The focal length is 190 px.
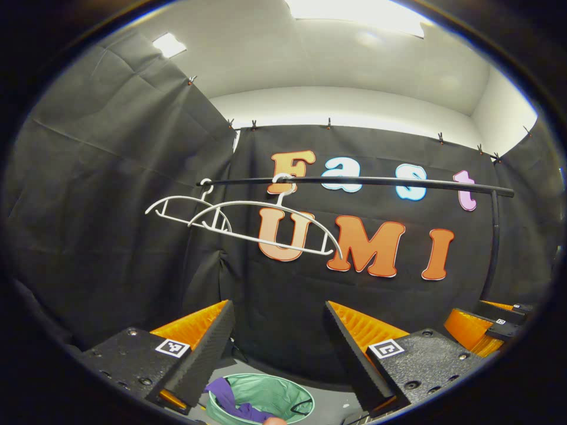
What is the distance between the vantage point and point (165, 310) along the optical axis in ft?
2.12

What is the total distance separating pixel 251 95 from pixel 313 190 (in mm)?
2282

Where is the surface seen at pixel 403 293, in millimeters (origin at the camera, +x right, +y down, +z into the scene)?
(580, 437, 695)

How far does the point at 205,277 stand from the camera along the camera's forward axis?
92.1 cm

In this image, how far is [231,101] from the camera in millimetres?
2333

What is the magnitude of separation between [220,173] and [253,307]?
3.126 feet

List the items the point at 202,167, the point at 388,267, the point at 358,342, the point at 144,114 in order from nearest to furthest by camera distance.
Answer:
the point at 358,342, the point at 144,114, the point at 388,267, the point at 202,167

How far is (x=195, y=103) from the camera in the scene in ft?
2.73

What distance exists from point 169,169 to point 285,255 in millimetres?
744

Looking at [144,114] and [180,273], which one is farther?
[180,273]

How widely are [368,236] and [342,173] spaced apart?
403 mm

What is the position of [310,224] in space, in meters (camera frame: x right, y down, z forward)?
(0.135, 0.068, 0.919)

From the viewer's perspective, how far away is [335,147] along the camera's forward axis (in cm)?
102.6

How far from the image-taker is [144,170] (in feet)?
2.00

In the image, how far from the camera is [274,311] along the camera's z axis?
847mm

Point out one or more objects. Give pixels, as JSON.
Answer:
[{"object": "black rail", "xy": [377, 181]}, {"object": "green hamper", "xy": [282, 394]}]

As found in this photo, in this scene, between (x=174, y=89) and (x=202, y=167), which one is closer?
(x=174, y=89)

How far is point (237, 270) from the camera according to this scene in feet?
3.28
